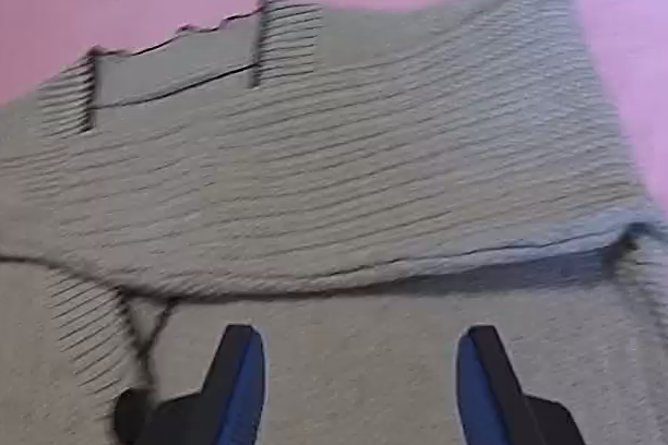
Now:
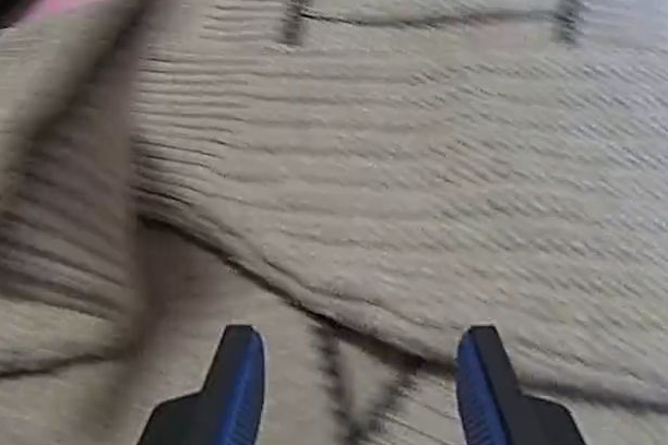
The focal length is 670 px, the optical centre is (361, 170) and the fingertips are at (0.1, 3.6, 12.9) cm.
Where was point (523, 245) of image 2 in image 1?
[228, 219]
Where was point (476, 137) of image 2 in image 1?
[202, 162]
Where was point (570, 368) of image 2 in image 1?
[258, 281]
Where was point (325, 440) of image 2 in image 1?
[127, 360]
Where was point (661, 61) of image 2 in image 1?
[319, 80]
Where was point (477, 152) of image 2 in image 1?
[203, 171]
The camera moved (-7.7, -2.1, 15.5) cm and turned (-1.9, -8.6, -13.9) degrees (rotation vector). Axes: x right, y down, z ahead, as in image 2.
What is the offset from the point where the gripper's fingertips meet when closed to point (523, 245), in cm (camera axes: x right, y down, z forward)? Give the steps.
Match in image 1: (228, 219)
Lens distortion: small
Corrected for the turn = (228, 219) rotated by (1.9, 8.6, 13.9) degrees = (324, 175)
Shift in x = 324 − 523 = -199 px
Pixels from centre = 324 − 361 = -37 px
Depth = (focal length × move right − pixels from centre × move ahead) / shift = (670 × (-7.7) − (-37) × 15.5) / (-199) = (-5159 − (-573.5)) / (-199) = -4585.5 / (-199) = 23.0 cm
Right of the camera ≈ 5.7 cm
Down from the camera ≈ 2.7 cm
From the fingertips = (right, down, depth) − fingertips = (5.7, 2.7, 23.0) − (0.1, 3.6, 12.9) = (5.6, -0.9, 10.1) cm
Is that point where the fingertips would close? no
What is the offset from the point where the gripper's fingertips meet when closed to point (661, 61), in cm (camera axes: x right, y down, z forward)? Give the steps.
Match in image 1: (319, 80)
Lens distortion: too large to triangulate
Depth ≈ 26.5 cm
Right of the camera ≈ 12.9 cm
Down from the camera ≈ -4.7 cm
From the fingertips = (right, down, depth) − fingertips = (12.9, -4.7, 26.5) − (0.1, 3.6, 12.9) = (12.8, -8.3, 13.6) cm
Is that point where the fingertips would close? no
